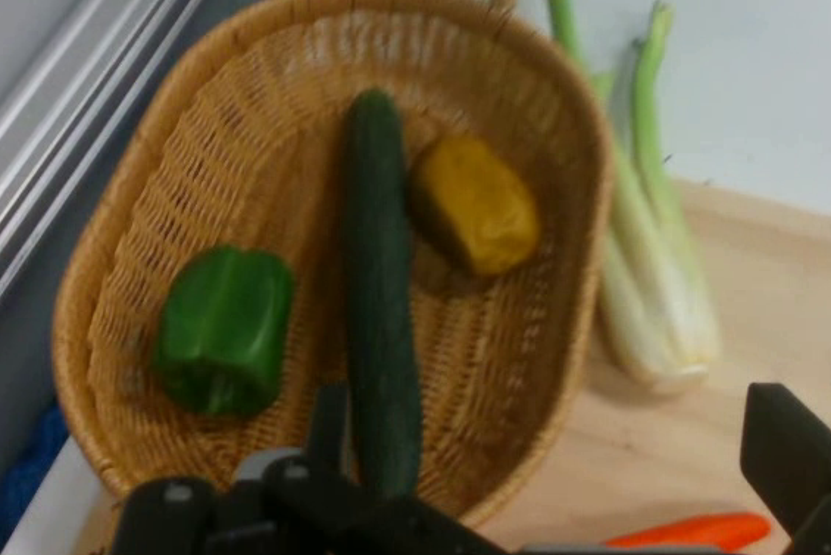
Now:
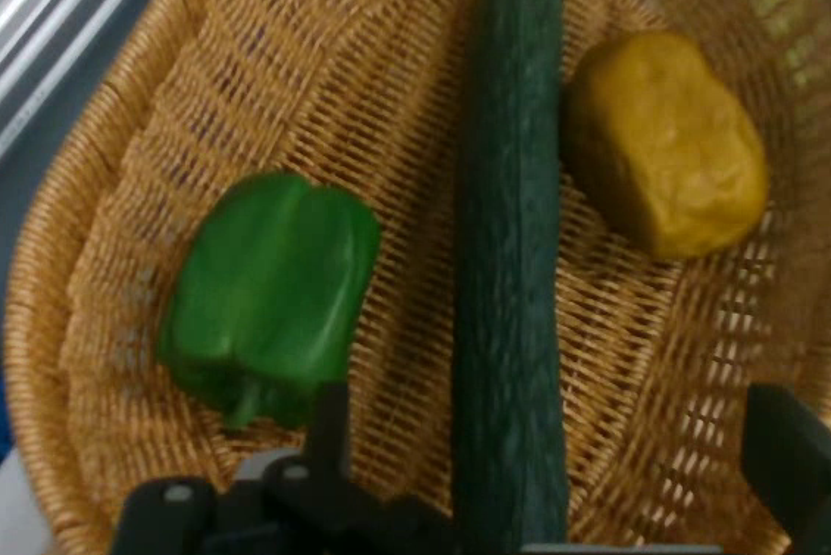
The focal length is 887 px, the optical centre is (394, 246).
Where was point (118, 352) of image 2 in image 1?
[122, 382]
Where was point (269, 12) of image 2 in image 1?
[205, 151]
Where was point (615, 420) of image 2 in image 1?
[466, 386]
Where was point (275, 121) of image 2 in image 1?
[216, 222]
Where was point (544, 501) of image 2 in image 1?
[408, 416]
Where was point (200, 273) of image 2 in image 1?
[176, 309]
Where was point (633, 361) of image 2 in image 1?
[474, 348]
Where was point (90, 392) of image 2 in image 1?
[108, 402]
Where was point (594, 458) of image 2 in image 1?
[455, 412]
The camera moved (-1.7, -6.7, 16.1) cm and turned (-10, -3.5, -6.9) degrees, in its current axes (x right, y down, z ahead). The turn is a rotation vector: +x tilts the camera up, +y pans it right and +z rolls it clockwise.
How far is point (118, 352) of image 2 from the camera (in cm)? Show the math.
Match in image 1: (122, 382)
Lens distortion: small
Corrected for the turn = (122, 382) rotated by (10, 3.5, 6.9) degrees = (177, 196)
Disparity in y = 196 − 352 = -156 px
Pixels from centre = 196 − 246 = -50 px
Depth = (focal length × move down − pixels from centre × move ahead) ÷ disparity = (887 × (-6.7) − (-50) × 16.1) ÷ (-156) = (-5942.9 − (-805)) ÷ (-156) = -5137.9 ÷ (-156) = 32.9 cm
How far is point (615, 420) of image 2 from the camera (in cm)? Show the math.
Match in image 1: (466, 386)
Lens distortion: small
Corrected for the turn = (466, 386) rotated by (10, 3.5, 6.9) degrees = (512, 242)
Disparity in y = 242 − 420 = -178 px
Pixels from centre = 242 − 246 = -4 px
Depth = (focal length × move down − pixels from centre × move ahead) ÷ disparity = (887 × (-6.7) − (-4) × 16.1) ÷ (-178) = (-5942.9 − (-64.4)) ÷ (-178) = -5878.5 ÷ (-178) = 33.0 cm
